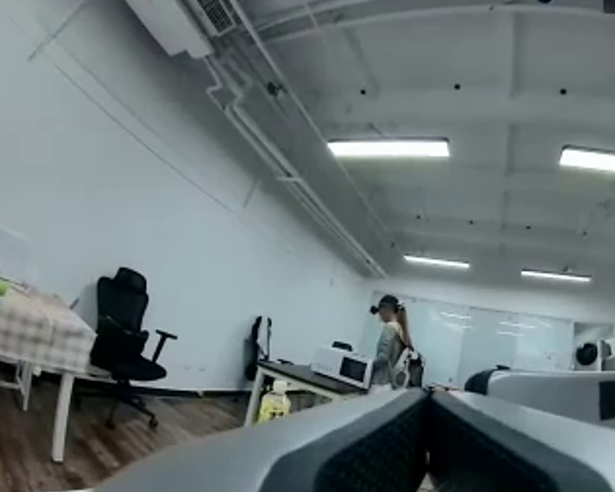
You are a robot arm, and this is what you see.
Guess how far the surface at 524,301 is from the lens. Tell me briefly.

4.50 meters, roughly.

By what amount is the surface at 453,110 deeper than the surface at 498,40? Tell me briefly.

Approximately 0.90 meters.

For this image, determine the depth of the surface at 469,350. Tell me briefly.

4.72 meters or so.

Which is nearer to the camera, would you say: the surface at 516,75 or the surface at 561,38? Tell me briefly.

The surface at 561,38, it seems.

Say how far the surface at 498,40 is from the surface at 469,350. Tell me briefly.

About 5.01 meters, straight-line.

Along the viewing direction, how far away is the surface at 442,98? Tell me briefly.

Approximately 2.65 meters.

